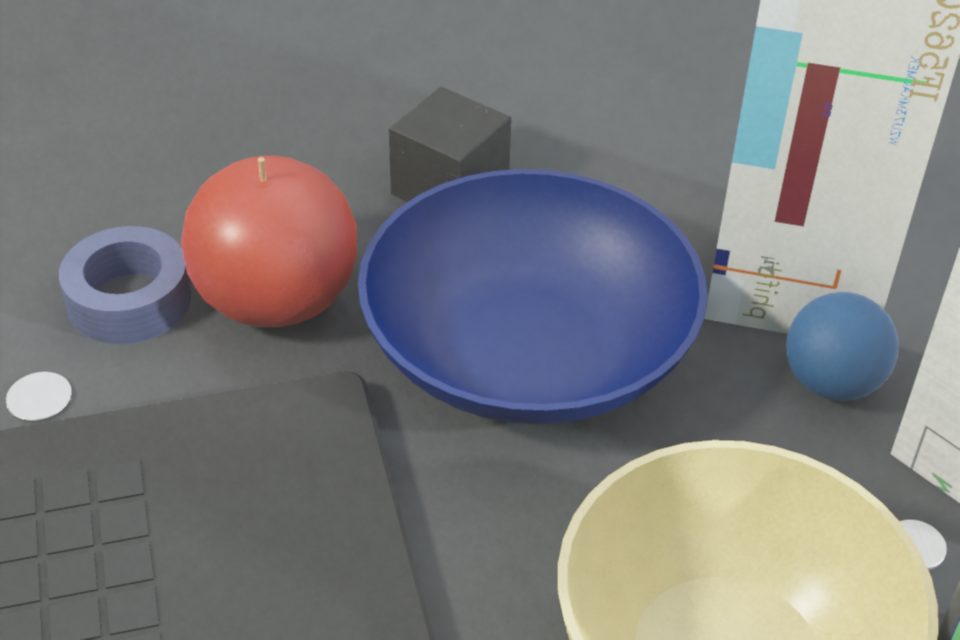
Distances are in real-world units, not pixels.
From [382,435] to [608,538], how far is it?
0.359ft

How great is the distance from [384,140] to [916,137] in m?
0.27

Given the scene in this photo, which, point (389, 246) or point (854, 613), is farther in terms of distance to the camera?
point (389, 246)

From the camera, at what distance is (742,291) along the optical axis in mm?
599

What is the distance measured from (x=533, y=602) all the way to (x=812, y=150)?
0.20 meters

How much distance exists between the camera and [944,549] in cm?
53.1

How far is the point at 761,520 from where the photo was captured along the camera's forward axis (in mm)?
515

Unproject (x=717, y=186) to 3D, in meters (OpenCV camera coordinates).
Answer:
(0.110, -0.062, 0.677)

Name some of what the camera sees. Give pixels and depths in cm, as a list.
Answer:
- cube (446,143): 63.4 cm

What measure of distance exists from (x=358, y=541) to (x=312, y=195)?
141mm

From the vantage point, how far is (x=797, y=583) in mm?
510

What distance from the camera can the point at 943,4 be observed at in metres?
0.49

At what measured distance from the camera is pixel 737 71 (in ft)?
2.43

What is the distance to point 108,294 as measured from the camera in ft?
1.94

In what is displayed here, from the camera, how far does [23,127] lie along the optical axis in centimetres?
69.9

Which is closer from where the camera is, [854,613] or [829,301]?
[854,613]

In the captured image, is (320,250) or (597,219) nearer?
(320,250)

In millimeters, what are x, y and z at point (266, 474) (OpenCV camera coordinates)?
(-78, 57, 537)
